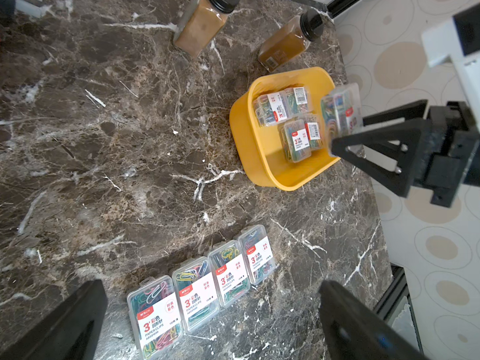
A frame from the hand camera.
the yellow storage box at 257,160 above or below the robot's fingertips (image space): above
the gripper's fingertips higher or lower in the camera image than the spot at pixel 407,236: lower
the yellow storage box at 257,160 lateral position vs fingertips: right 6.7 cm
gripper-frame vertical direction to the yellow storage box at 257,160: down
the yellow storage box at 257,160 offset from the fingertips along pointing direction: 22.9 cm
